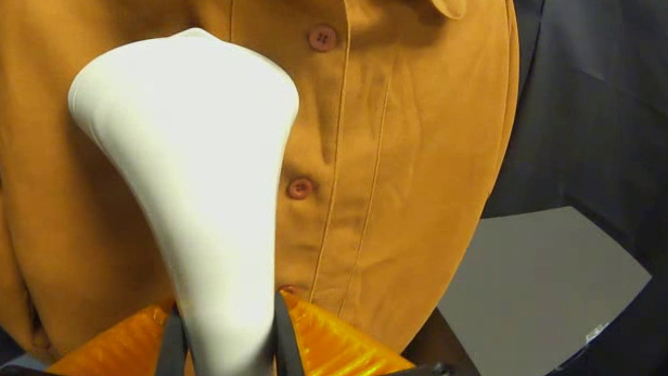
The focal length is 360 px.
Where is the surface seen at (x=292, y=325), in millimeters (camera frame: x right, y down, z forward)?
(-11, 54, 113)

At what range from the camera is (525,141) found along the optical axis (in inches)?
40.50

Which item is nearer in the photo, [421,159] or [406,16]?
[406,16]

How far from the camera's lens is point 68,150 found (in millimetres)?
135

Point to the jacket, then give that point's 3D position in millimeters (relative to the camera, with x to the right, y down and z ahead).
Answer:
[50,103], at (-128, -43, 120)

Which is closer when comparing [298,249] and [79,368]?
[79,368]

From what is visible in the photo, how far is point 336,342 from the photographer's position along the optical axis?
103 millimetres

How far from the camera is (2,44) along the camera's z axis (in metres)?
0.097

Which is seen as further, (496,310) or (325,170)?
(496,310)

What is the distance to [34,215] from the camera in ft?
0.452

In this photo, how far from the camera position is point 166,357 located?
84mm

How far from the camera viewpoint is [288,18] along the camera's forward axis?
15.4cm

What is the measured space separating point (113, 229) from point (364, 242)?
16.6 cm

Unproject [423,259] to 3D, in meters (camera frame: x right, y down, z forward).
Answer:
(0.077, 0.068, 0.287)

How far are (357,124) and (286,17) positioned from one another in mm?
80

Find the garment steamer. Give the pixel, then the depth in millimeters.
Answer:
[196,179], 107 millimeters

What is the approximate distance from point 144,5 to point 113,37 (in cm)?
2.3

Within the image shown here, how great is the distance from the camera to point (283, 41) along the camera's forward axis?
15.9 centimetres
